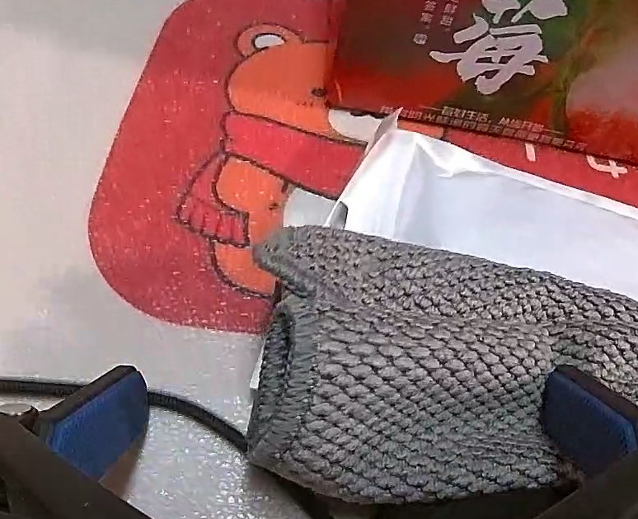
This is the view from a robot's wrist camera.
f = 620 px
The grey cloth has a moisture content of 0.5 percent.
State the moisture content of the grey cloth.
The grey cloth's moisture content is 0.5 percent.
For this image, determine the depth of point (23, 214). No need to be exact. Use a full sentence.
Judging by eye, point (23, 214) is 19 centimeters from the camera.
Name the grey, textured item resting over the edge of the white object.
A folded cloth
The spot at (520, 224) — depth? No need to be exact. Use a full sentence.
Relative to the camera, the spot at (520, 224) sits at a depth of 18 centimeters.
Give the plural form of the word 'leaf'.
Leaves
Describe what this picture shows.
A gripper's two blue-padded fingers are beside a folded grey cloth on a white open box, with a red package and a red mat showing a cartoon bear behind it.
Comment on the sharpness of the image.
Slightly soft and grainy
